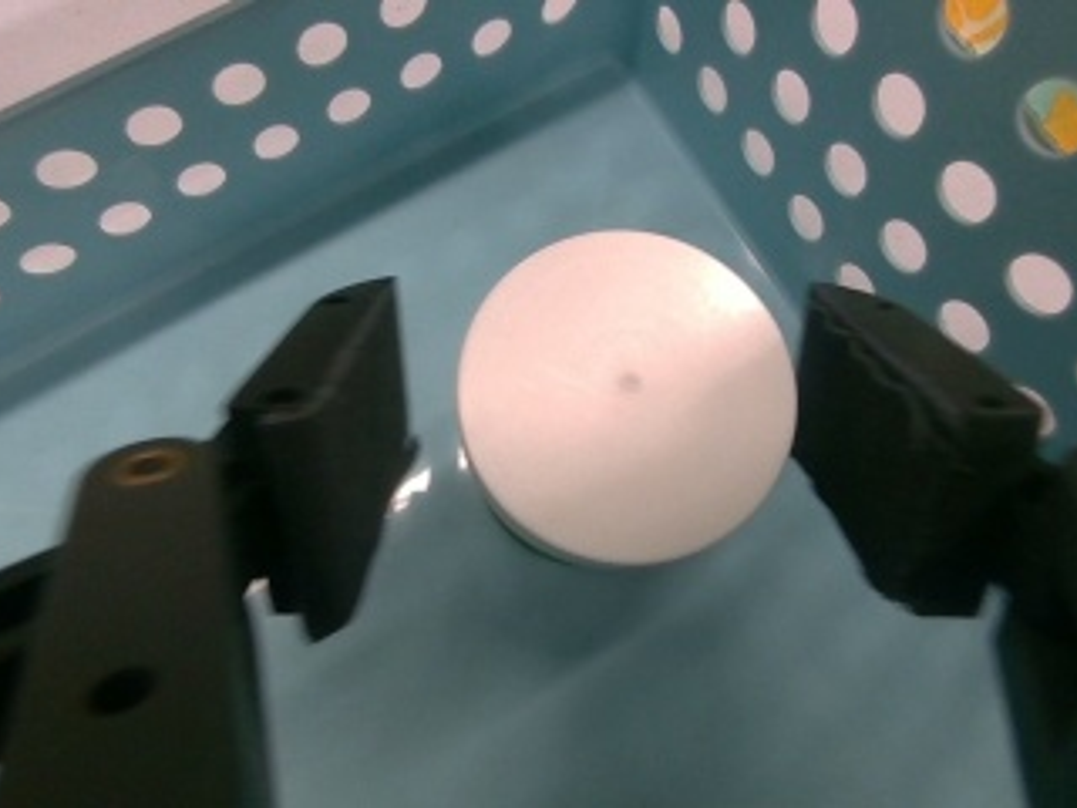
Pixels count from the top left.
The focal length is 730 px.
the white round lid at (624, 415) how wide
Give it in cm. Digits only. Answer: 4.0
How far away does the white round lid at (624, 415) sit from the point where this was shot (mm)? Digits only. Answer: 85
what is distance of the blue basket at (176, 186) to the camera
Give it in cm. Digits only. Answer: 12.7
